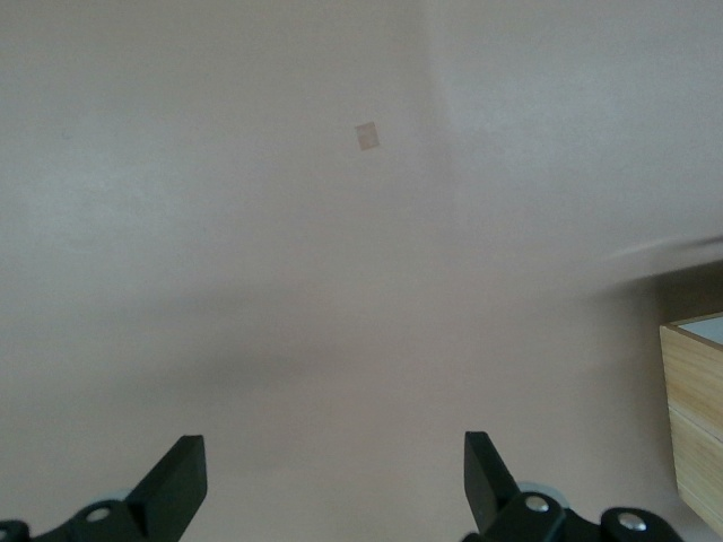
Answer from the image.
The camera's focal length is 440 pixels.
Not the pixel distance, the real one: how far is point <327, 122> from point <229, 133>? Answer in mm. approximately 121 millimeters
Is point <440, 455> less than 200 millimeters from the camera? Answer yes or no. no
In this picture, how far from the camera is point <229, 133>? Answer in mm. approximately 537 millimeters
Tell me how far it is between point <440, 455> and point <389, 61>. Answer in mm. approximately 519 millimeters
Depth-wise, which is further back, point <327, 122> or point <273, 482>? point <273, 482>
Find out if point <615, 379> is farther than 1000 millimeters from the camera
Answer yes or no. no
